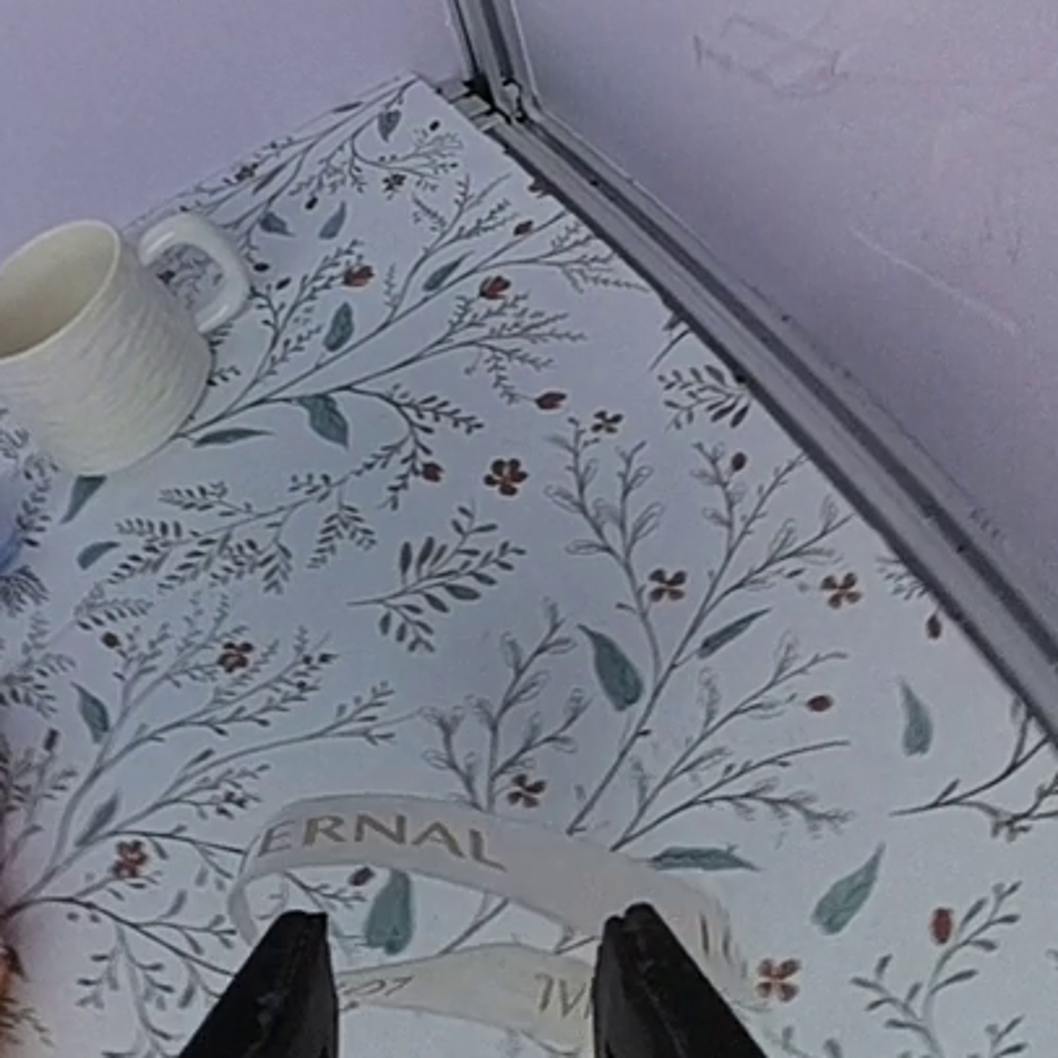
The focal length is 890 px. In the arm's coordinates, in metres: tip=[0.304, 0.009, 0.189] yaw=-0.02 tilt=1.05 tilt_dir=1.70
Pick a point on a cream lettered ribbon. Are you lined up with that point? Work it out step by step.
Cream lettered ribbon: pixel (527, 991)
Where the gripper would land if lowered straight down: (618, 982)
Error right in the image ≈ -0.028 m
Error up in the image ≈ -0.002 m
Image right, in the arm's axes = (cos(yaw), sin(yaw)) = (cos(-0.02), sin(-0.02)) = (1.000, -0.020)
Image up, in the arm's axes = (-sin(yaw), cos(yaw)) = (0.020, 1.000)
Move = error right × image right + error up × image up = -0.028 × (1.000, -0.020) + (-0.002) × (0.020, 1.000) = (-0.028, -0.001) m
Goal = tip + move = (0.304, 0.009) + (-0.028, -0.001) = (0.276, 0.008) m
Distance to move = √((-0.028)² + (-0.001)²) = 0.028 m
Lined up (within 0.02 m)? 0.028 ≥ 0.02, so no
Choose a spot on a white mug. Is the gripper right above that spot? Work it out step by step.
White mug: pixel (87, 347)
Where the gripper would land if lowered straight down: (618, 982)
Error right in the image ≈ -0.186 m
Error up in the image ≈ 0.240 m
Image right, in the arm's axes = (cos(yaw), sin(yaw)) = (cos(-0.02), sin(-0.02)) = (1.000, -0.020)
Image up, in the arm's axes = (-sin(yaw), cos(yaw)) = (0.020, 1.000)
Move = error right × image right + error up × image up = -0.186 × (1.000, -0.020) + 0.240 × (0.020, 1.000) = (-0.181, 0.244) m
Goal = tip + move = (0.304, 0.009) + (-0.181, 0.244) = (0.123, 0.253) m
Distance to move = √((-0.181)² + 0.244²) = 0.304 m
Lined up (within 0.02 m)? 0.304 ≥ 0.02, so no
